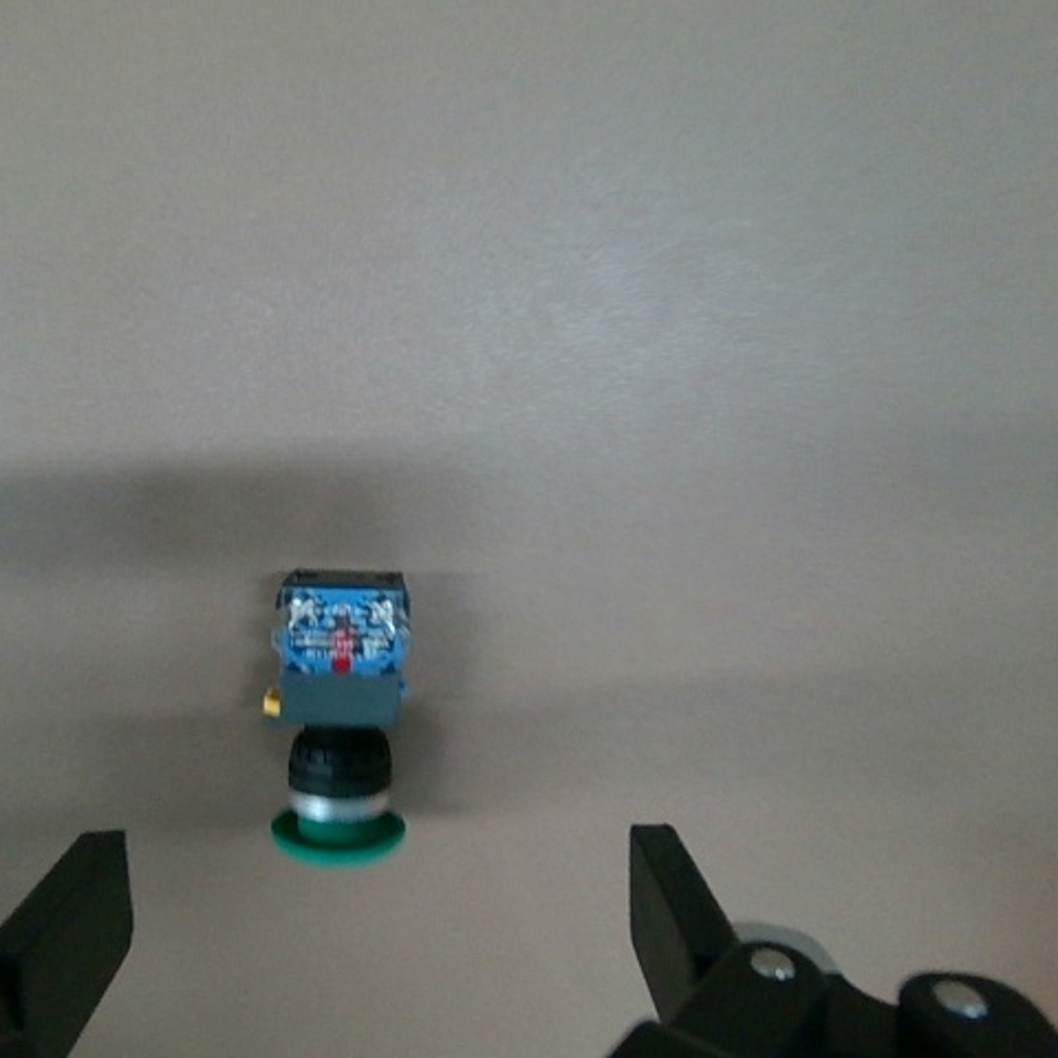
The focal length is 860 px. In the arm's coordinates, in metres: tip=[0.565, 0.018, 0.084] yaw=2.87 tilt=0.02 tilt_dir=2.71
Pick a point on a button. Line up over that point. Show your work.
Button: pixel (340, 706)
Spot straight below the gripper: (387, 734)
Error right in the picture ≈ -0.012 m
Error up in the picture ≈ 0.008 m
Picture right, in the arm's axes = (cos(yaw), sin(yaw)) = (cos(2.87), sin(2.87)) = (-0.963, 0.268)
Picture up, in the arm's axes = (-sin(yaw), cos(yaw)) = (-0.268, -0.963)
Move = error right × picture right + error up × picture up = -0.012 × (-0.963, 0.268) + 0.008 × (-0.268, -0.963) = (0.009, -0.011) m
New position = tip + move = (0.565, 0.018) + (0.009, -0.011) = (0.574, 0.007) m
Distance to move = √(0.009² + (-0.011)²) = 0.014 m
Lined up already (within 0.02 m)? 0.014 < 0.02, so yes
